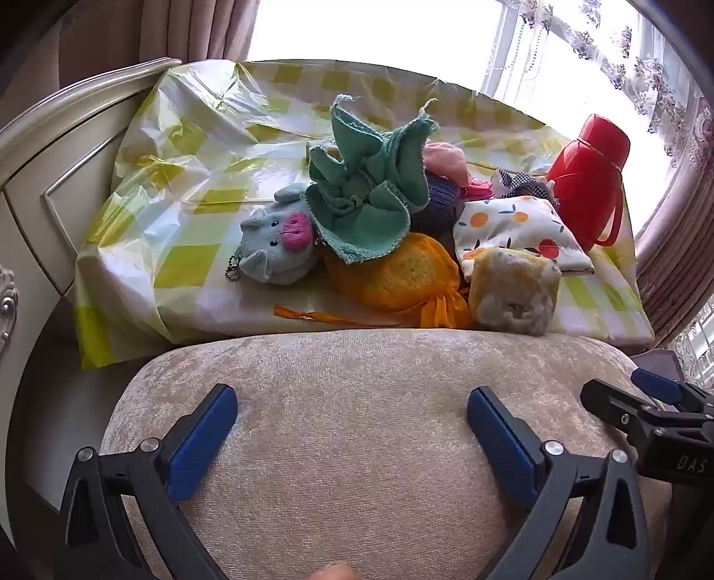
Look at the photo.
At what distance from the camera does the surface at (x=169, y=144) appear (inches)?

10.1 inches

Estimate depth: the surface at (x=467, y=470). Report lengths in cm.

8.2 centimeters

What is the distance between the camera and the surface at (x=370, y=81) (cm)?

46.9 centimeters

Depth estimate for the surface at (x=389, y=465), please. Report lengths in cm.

8.7 centimeters

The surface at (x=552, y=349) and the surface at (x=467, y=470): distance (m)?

0.112 meters

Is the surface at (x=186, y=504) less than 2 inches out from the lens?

no

